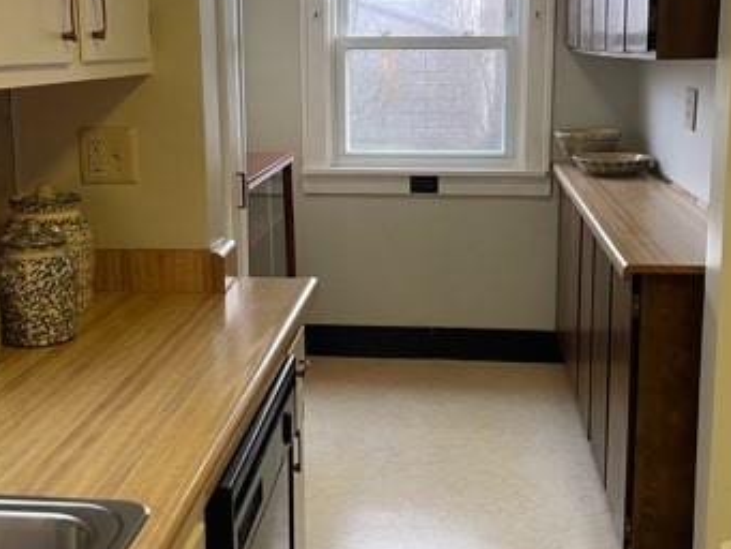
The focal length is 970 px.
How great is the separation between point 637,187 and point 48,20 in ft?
7.80

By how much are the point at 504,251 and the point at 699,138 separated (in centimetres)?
141

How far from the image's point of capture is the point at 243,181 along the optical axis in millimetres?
2354

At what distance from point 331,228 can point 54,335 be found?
2722 mm

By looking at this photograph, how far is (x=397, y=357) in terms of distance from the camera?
14.5 ft

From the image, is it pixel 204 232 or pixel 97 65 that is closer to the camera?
pixel 97 65

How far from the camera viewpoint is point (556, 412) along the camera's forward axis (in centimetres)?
375

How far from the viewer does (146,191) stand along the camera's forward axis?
201cm

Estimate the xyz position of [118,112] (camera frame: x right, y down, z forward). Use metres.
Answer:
(-0.51, -0.33, 1.98)

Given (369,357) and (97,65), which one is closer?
(97,65)

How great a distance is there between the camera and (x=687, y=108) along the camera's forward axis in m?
3.11

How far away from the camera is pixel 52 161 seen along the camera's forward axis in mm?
2012

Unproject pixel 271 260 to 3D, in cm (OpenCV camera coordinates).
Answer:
(-38, -6, 391)

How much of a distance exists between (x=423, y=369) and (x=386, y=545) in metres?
1.55

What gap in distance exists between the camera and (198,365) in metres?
1.57

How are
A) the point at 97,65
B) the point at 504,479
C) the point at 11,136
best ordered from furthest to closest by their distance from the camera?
the point at 504,479 → the point at 11,136 → the point at 97,65

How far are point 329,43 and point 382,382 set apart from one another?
149cm

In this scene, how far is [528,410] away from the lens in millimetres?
3784

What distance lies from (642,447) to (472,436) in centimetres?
129

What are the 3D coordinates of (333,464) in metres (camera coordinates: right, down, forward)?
(-0.11, 0.64, 3.30)

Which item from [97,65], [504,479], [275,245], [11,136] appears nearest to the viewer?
[97,65]

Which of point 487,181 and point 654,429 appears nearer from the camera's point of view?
point 654,429

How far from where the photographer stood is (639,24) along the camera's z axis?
2344 mm
